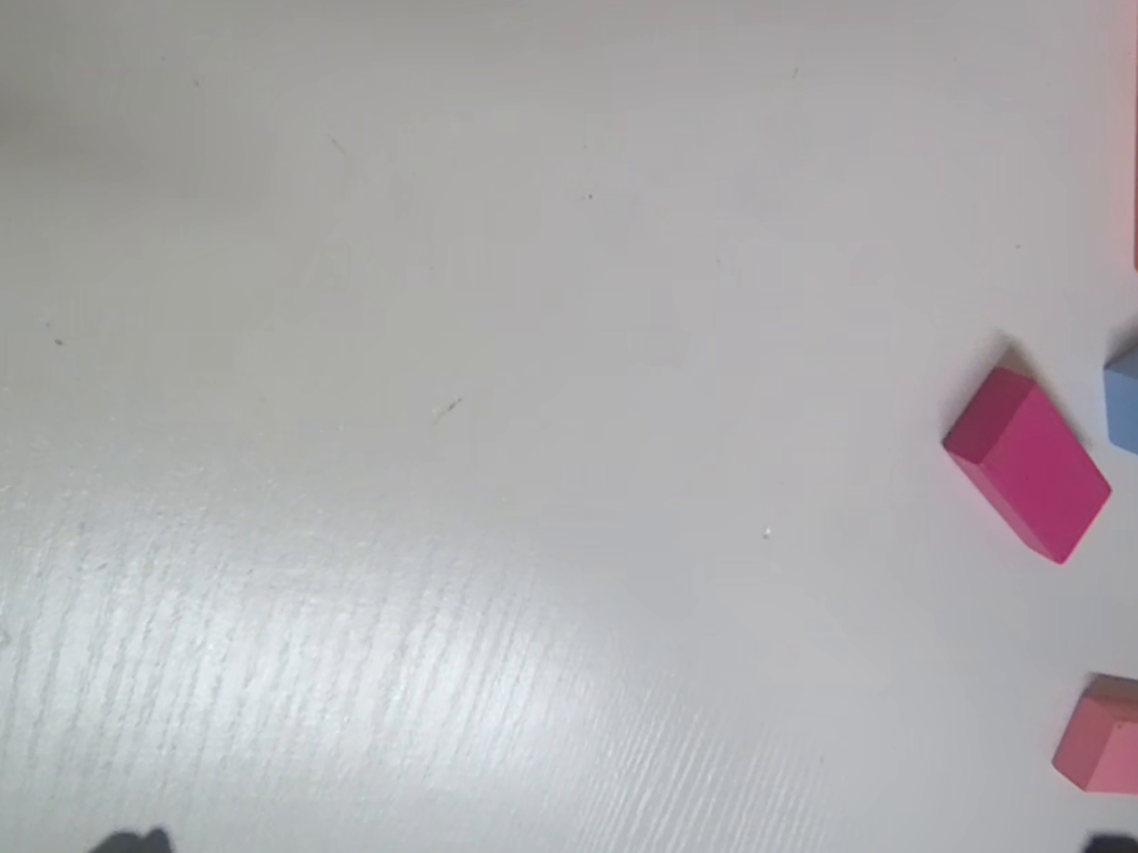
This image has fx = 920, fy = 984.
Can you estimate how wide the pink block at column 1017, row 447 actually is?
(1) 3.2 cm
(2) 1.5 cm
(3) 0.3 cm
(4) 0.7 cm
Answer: 1
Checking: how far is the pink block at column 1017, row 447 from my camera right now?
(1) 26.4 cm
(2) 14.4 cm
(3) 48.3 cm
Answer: 1
